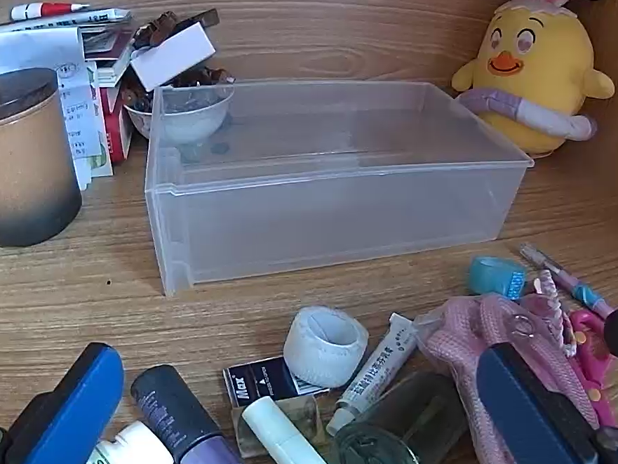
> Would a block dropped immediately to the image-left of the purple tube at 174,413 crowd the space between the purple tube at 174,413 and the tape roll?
no
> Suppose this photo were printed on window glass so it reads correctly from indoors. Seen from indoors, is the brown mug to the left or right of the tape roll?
left
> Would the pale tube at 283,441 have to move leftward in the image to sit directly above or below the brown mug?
yes
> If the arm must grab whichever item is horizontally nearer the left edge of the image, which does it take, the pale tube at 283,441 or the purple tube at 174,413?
the purple tube
